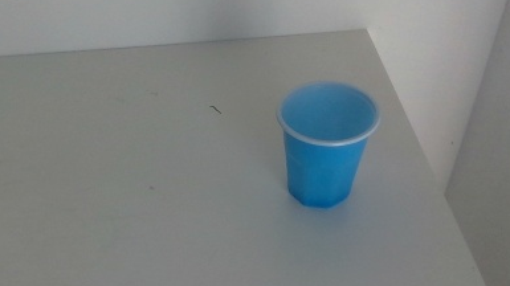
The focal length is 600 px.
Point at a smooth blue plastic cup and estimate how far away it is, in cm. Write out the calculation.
Position in the image: (329, 115)
Edges: (294, 196), (342, 84)
Apparent size = √((342 - 294)² + (196 - 84)²) = 122 px
Physical size ≈ 9.2 cm
Distance = focal length × physical size / apparent size = 600 × 9.2 / 122 = 45.2 cm
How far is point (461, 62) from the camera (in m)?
0.705
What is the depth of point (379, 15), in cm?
64.8
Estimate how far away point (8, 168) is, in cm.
52.0
